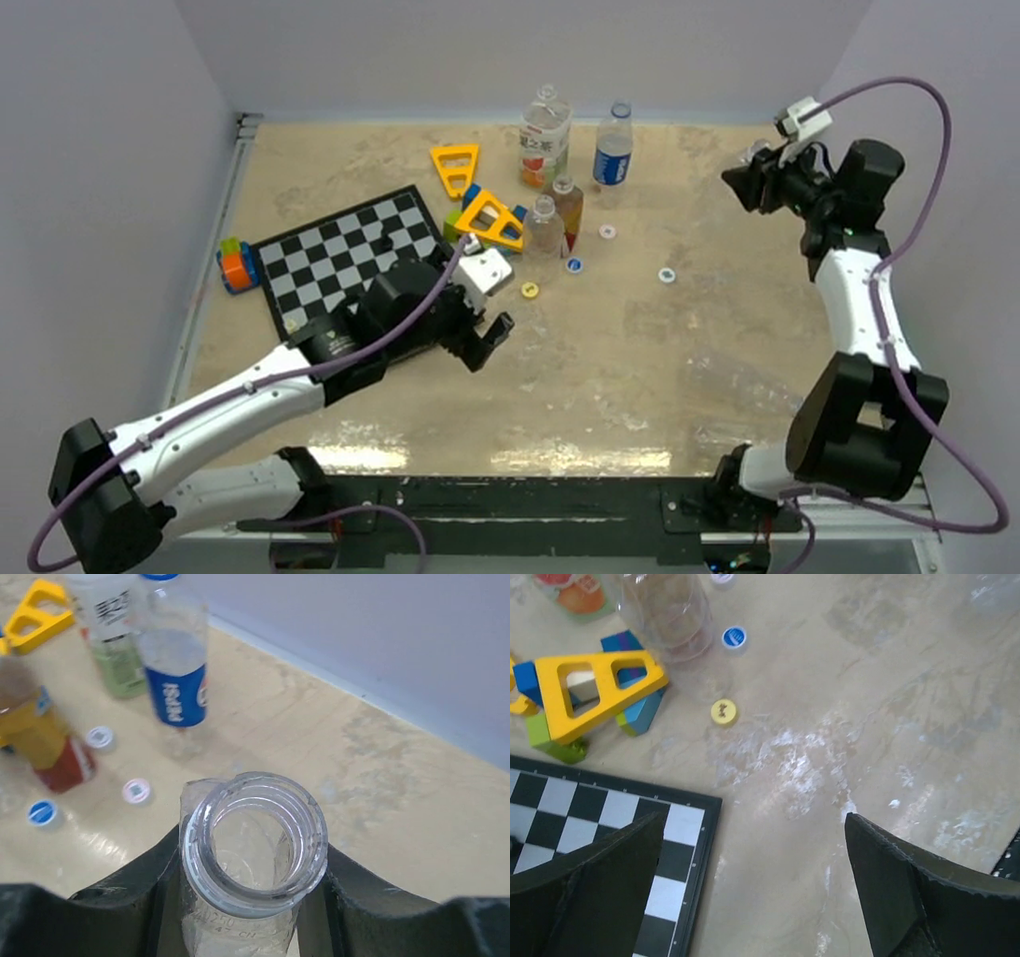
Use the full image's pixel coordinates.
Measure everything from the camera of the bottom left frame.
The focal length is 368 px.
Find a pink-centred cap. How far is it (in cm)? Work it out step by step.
Position in the image: (137, 790)
Endpoints: (122, 792), (151, 792)
Apparent span = 151 − 122 = 29 px
Actual span ≈ 3.1 cm
Depth = focal length × actual span / apparent span = 368 × 3.1 / 29 = 39.3 cm
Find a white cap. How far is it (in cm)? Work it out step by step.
Position in the image: (100, 736)
Endpoints: (86, 738), (113, 738)
Apparent span = 113 − 86 = 27 px
Actual span ≈ 3.2 cm
Depth = focal length × actual span / apparent span = 368 × 3.2 / 27 = 43.6 cm
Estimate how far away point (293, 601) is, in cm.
47.7
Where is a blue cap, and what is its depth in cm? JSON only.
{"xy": [42, 813], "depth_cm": 37.5}
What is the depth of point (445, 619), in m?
0.395
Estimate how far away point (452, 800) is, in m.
0.433
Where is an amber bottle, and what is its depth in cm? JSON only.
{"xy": [14, 710], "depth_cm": 28.3}
